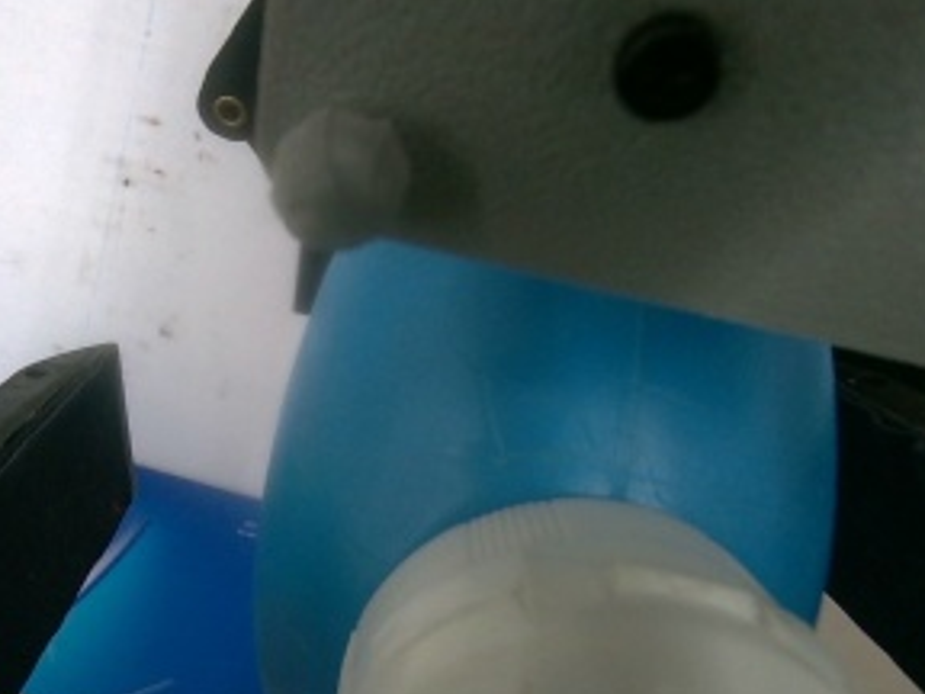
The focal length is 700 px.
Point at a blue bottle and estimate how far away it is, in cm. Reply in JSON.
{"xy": [499, 390], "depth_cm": 6.6}
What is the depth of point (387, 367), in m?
0.071
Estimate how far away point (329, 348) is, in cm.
7.8
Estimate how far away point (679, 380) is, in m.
0.067
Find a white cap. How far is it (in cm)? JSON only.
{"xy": [573, 608], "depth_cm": 5.1}
